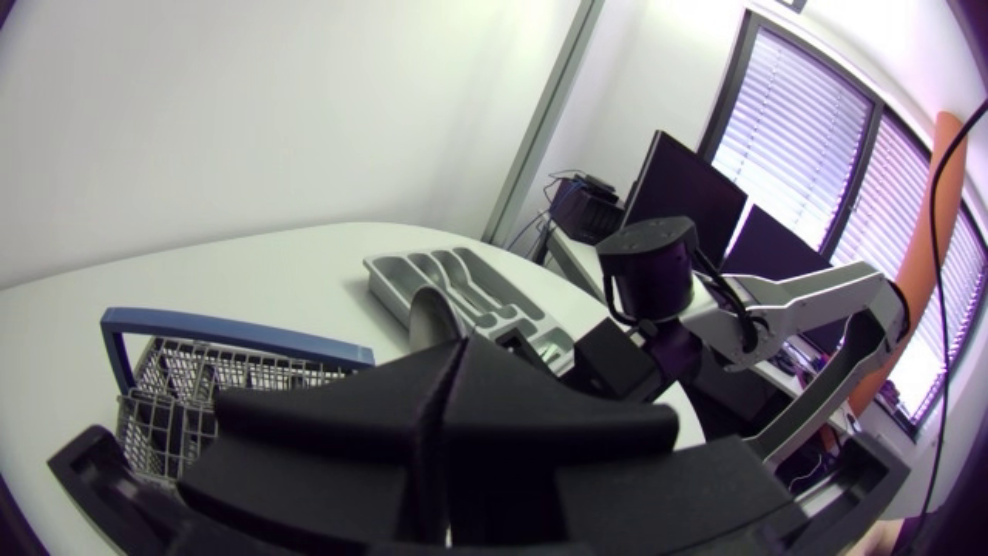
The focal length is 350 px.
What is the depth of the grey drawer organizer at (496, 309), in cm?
67.1
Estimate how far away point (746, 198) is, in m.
1.277
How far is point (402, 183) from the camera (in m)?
0.953
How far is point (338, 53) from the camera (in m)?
0.586
